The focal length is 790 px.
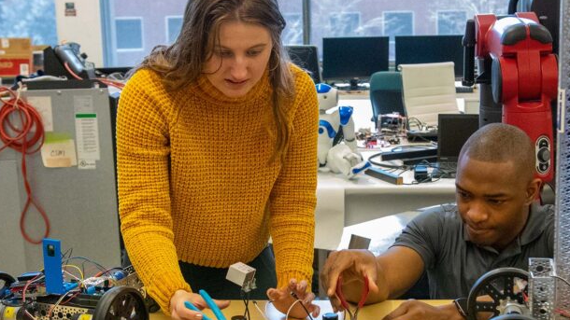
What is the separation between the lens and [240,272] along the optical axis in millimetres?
1399

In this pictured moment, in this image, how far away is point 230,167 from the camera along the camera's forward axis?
1642 millimetres

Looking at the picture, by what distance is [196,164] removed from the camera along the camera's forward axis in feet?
5.30

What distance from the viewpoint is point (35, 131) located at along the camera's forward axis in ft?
10.5

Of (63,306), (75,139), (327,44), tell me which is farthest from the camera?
(327,44)

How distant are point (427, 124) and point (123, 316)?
3.02m

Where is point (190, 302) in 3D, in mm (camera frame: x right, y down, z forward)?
(-162, 245, 1369)

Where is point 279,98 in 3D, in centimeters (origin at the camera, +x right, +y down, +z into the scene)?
(-1, -13, 162)

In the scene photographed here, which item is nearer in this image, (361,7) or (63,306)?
(63,306)

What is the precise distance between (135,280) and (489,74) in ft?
3.02

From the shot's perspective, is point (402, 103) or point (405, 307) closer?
point (405, 307)

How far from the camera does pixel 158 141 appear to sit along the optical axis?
1559mm

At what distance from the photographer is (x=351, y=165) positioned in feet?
9.86

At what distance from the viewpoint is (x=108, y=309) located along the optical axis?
1.27 meters

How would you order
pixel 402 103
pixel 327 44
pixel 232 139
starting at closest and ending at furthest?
pixel 232 139
pixel 402 103
pixel 327 44

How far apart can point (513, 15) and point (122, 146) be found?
0.94m

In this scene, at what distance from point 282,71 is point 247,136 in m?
0.15

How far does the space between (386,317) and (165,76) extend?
2.04 ft

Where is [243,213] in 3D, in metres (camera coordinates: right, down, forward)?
(-0.09, 0.11, 1.69)

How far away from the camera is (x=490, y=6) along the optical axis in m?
6.93

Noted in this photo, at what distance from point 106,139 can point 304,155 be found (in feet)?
5.51

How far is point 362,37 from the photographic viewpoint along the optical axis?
20.5 ft
